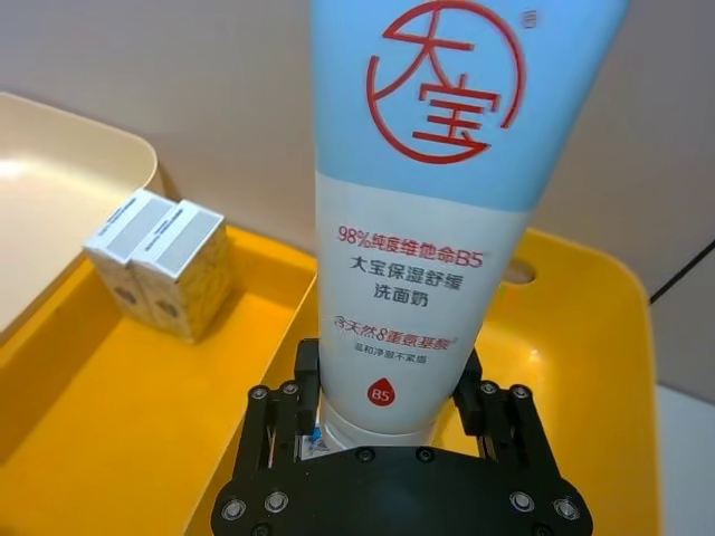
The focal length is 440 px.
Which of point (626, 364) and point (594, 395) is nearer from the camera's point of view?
point (626, 364)

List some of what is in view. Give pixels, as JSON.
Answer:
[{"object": "tube", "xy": [441, 200]}]

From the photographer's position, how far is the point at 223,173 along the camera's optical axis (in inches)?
15.38

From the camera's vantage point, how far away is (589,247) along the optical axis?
11.90 inches

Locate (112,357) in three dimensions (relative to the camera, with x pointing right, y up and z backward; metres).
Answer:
(-0.197, -0.072, -0.347)

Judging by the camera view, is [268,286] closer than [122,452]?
No

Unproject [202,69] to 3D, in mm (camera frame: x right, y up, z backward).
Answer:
(-112, 142, -312)

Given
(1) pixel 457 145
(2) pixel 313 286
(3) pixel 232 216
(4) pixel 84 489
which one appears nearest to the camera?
(1) pixel 457 145

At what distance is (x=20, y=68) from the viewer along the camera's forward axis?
1.272ft

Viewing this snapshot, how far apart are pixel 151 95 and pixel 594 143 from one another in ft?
1.068

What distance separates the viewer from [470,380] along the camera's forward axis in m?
0.155

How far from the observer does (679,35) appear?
0.639 ft

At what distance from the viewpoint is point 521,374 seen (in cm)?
37.1

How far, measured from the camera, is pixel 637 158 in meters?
0.243

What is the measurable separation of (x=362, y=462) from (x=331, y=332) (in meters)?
0.041

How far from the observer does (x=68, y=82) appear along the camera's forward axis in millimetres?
376

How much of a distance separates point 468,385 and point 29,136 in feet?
1.655

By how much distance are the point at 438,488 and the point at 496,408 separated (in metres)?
0.042
